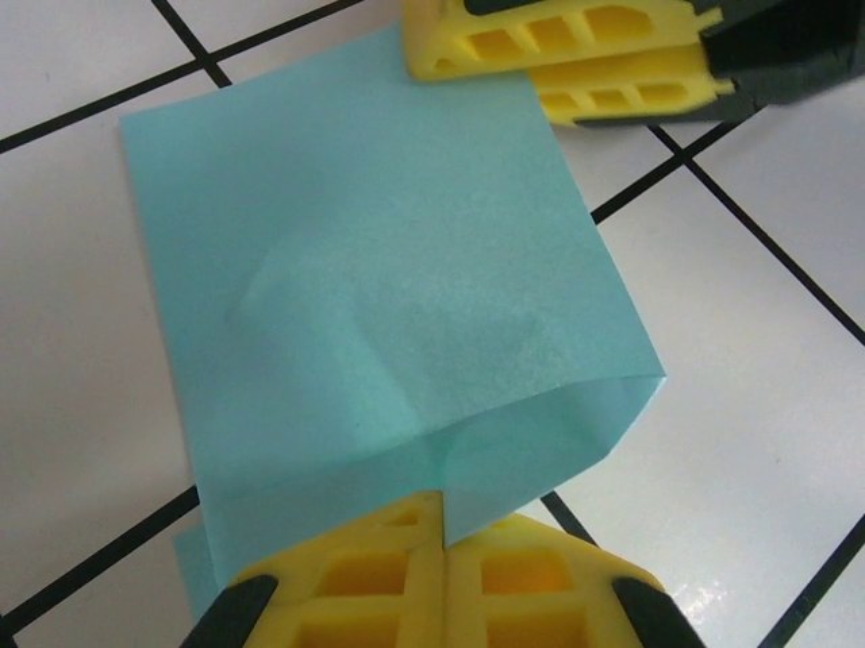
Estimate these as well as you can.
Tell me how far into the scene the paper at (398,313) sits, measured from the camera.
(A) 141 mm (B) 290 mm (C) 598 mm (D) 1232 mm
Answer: A
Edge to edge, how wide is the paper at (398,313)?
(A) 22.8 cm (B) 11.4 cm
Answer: B
